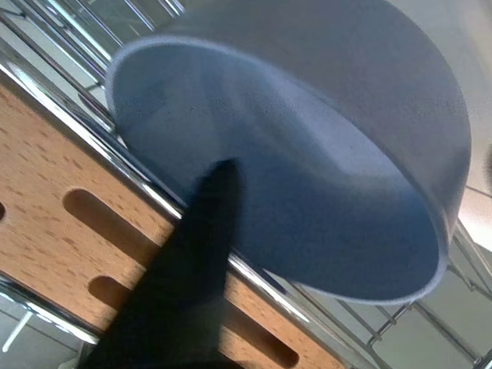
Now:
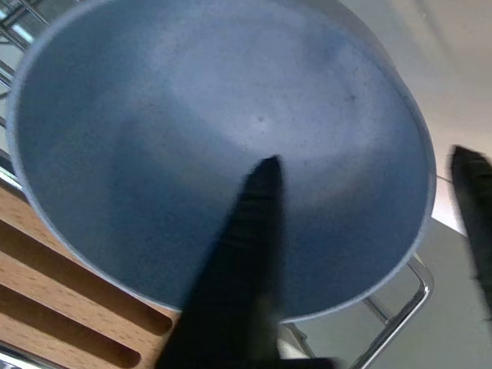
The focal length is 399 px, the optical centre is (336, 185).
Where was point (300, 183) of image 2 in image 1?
[373, 187]
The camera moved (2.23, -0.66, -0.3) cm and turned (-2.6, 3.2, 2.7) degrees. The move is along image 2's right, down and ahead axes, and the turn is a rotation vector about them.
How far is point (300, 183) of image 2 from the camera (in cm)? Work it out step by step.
In image 1: (373, 187)
Lens distortion: small
Without the rotation = (373, 187) rotated by (2.6, -3.2, -2.7) degrees = (350, 168)
Shift in x = 350 - 300 = 50 px
Pixels from centre = 350 - 336 = 14 px
Depth = (focal length × move right - pixels from centre × move ahead) / shift = (399 × 2.23 - 14 × (-0.3)) / 50 = (889.77 - (-4.2)) / 50 = 893.97 / 50 = 17.9 cm
